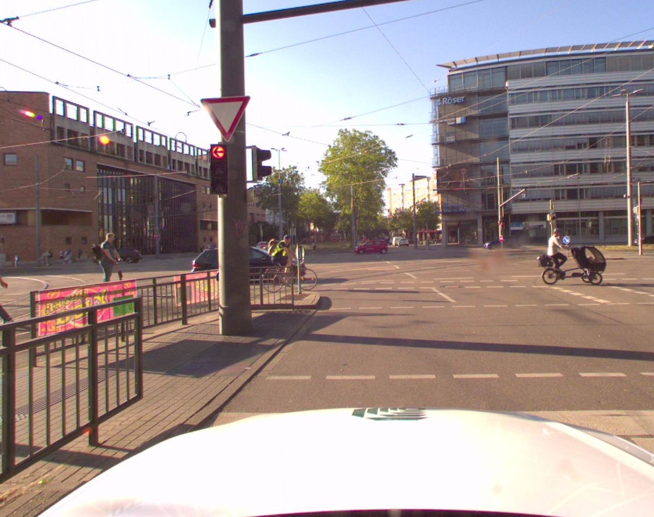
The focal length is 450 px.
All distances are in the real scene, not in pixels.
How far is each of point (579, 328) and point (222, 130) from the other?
6.76 m

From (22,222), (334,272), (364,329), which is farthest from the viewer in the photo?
(22,222)

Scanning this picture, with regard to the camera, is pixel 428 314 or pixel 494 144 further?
pixel 494 144

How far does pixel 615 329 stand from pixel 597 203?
186ft

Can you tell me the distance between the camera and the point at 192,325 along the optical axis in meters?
8.80

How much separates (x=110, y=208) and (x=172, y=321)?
64.4m

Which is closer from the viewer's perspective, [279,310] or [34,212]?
[279,310]

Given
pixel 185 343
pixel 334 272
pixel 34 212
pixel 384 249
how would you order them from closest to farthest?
pixel 185 343
pixel 334 272
pixel 384 249
pixel 34 212

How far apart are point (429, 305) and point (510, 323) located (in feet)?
8.65

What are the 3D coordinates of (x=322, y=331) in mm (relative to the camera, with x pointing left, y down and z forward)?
(29, 1216, 7771)

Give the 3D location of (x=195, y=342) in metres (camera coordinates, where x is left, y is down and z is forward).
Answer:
(1.96, 1.26, 7.28)

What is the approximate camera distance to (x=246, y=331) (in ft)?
25.8

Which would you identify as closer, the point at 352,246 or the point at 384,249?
the point at 384,249

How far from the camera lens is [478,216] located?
198 feet

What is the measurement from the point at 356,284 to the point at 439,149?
5168 cm

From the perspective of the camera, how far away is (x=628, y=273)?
1617 centimetres

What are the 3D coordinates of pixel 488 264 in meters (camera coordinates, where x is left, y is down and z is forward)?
(-8.83, 0.31, 23.45)

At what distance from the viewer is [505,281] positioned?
14631 mm

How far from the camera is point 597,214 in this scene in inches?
2167

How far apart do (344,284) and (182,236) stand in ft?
222

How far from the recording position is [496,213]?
195 ft

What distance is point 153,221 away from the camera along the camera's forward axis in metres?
64.8

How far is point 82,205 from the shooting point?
2470 inches
